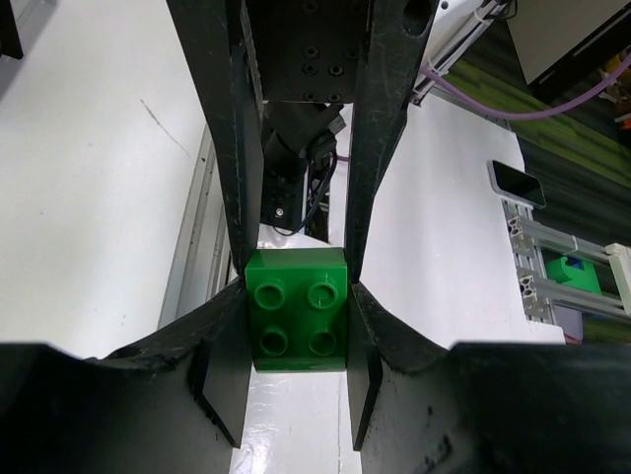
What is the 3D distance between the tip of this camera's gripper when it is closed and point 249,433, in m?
0.311

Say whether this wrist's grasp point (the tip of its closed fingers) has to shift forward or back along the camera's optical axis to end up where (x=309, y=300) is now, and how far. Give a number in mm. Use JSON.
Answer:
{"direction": "back", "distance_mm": 30}

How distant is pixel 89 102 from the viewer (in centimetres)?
46.6

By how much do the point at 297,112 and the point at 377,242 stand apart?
0.236 m

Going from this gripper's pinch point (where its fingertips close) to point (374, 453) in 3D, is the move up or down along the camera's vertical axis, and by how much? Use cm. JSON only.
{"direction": "down", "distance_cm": 2.5}

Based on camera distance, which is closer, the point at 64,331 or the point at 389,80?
the point at 389,80

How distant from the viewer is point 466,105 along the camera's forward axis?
2.786 feet

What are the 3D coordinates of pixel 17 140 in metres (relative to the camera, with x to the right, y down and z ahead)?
(-0.320, -0.107, 0.411)

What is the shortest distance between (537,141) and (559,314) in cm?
251.0

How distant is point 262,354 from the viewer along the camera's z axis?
0.129 metres

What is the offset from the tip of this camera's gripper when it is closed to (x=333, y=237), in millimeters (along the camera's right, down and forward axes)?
(32, -21, 402)

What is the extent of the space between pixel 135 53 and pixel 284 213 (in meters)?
0.300

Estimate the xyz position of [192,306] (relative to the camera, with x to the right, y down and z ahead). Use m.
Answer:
(-0.137, 0.073, 0.430)

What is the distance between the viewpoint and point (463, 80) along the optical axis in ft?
8.629

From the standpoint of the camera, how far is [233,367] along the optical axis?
0.353 feet

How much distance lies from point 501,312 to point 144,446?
66.8 centimetres

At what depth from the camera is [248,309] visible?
0.423 ft

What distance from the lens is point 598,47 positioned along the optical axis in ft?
9.051

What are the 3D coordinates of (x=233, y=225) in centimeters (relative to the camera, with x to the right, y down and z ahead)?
(-2.6, -0.5, 12.4)

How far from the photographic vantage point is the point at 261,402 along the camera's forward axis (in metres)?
0.412

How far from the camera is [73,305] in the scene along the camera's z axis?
37.4 centimetres

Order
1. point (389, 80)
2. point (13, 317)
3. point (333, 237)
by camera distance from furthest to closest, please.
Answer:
point (333, 237)
point (13, 317)
point (389, 80)

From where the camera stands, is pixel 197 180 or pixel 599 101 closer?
pixel 197 180

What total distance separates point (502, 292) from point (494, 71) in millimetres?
2818

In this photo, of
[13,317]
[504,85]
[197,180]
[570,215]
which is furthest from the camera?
[504,85]

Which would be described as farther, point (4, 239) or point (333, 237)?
point (333, 237)

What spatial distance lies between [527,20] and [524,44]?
23.4cm
